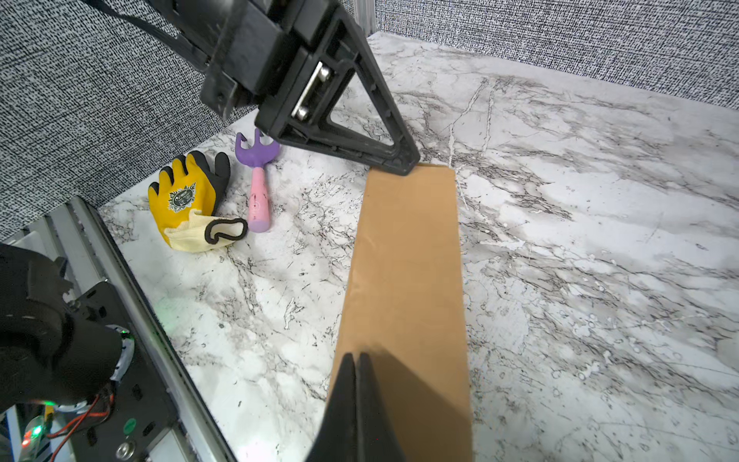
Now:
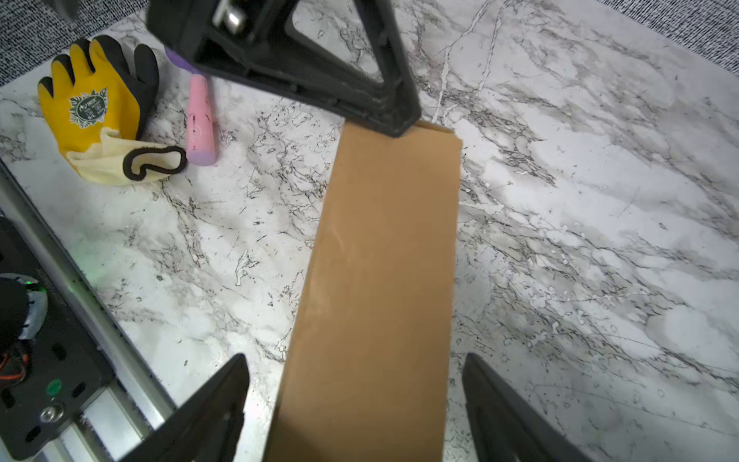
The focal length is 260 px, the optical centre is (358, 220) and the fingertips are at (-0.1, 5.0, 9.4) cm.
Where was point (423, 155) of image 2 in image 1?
[425, 184]
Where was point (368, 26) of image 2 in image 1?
[378, 108]
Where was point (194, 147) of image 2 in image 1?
[254, 217]
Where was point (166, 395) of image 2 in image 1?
[221, 437]
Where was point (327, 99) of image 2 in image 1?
[355, 153]
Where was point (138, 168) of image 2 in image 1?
[214, 235]
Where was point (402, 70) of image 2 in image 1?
[403, 130]
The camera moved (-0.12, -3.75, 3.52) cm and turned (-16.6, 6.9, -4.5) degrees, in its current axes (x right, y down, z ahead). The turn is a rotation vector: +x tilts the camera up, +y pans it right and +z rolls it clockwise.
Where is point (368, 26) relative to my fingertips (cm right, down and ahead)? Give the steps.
Match in image 1: (378, 108)
Lens distortion: small, but non-square pixels can throw off triangulation
Estimated depth ≈ 8.3 cm
Right of the camera ≈ 0.3 cm
Down from the camera ≈ -5.8 cm
From the fingertips = (right, down, depth) - fingertips = (0.3, -5.8, 8.3) - (-0.1, 5.0, 9.4) = (0.4, -10.8, -1.1) cm
Would the fingertips close on that exact spot? no
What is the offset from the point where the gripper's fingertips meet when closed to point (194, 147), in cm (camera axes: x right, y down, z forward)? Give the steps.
Match in image 1: (254, 217)
Lens distortion: small, but non-square pixels can throw off triangulation
Estimated depth ≈ 25.6 cm
Right of the camera ≈ -16.2 cm
Down from the camera ≈ -6.8 cm
From the fingertips = (right, down, depth) - fingertips = (-16.2, -6.8, 25.6) - (-0.1, 5.0, 9.4) = (-16.1, -11.8, 16.2) cm
Would the fingertips close on that exact spot? no
